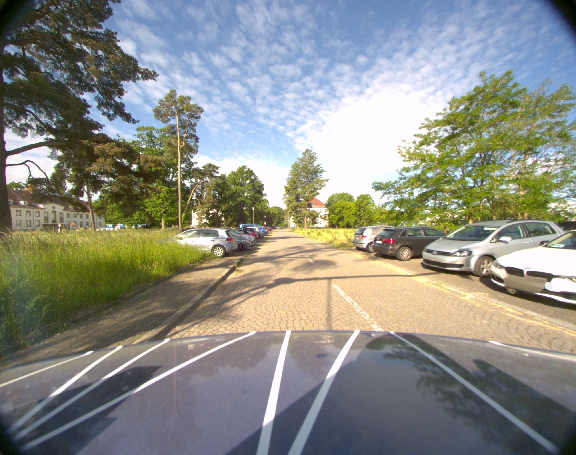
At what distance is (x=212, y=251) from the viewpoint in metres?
9.92

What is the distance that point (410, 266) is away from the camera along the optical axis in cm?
814

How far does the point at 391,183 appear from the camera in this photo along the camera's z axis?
1409cm

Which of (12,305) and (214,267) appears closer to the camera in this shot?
(12,305)

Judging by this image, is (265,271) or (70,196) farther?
(70,196)

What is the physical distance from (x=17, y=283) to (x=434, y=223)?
1718cm

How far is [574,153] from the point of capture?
41.6 feet

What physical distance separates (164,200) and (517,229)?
64424 mm

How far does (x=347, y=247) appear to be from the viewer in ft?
46.3

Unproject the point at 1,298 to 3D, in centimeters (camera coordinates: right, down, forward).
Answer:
(-413, 98, 290)

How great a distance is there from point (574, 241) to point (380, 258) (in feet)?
19.0

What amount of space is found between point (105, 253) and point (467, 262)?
947cm

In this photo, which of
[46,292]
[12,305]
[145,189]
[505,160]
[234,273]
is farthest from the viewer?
[505,160]

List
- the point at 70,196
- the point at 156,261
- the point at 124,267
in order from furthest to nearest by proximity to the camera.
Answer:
the point at 70,196, the point at 156,261, the point at 124,267

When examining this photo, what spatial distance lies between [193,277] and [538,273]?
8079 mm

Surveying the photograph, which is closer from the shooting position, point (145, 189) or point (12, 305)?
point (12, 305)

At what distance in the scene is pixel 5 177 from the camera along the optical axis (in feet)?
31.1

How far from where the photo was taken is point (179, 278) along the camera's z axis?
20.1 ft

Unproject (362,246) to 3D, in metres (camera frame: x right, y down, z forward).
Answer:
(4.05, 0.91, 11.22)

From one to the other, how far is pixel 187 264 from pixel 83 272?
3263 mm

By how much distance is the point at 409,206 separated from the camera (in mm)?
14817

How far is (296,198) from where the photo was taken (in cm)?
7506

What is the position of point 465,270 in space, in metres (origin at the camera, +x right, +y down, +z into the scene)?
(5.00, 1.14, 5.73)
